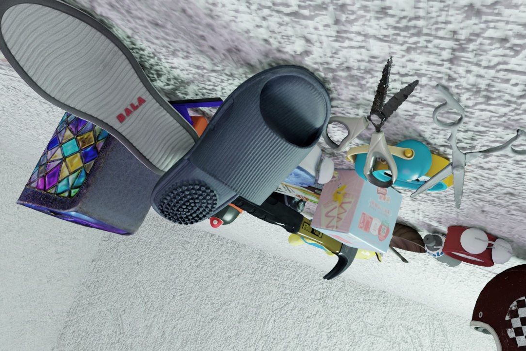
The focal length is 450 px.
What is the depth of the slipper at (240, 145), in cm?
46.5
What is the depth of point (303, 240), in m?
0.97
